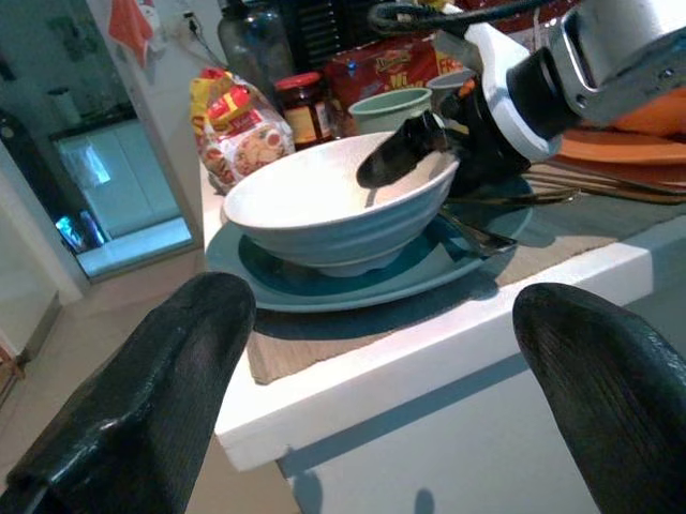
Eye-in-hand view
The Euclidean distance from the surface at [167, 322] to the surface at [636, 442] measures 2.9 in.
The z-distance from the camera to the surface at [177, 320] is 2.9 in.
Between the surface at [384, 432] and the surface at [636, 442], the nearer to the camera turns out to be the surface at [636, 442].
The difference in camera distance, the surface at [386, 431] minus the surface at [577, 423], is 7.9 in.
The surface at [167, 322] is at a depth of 2.8 in.
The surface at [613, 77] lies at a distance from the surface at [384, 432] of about 9.3 in.
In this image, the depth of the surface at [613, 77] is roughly 8.3 in.
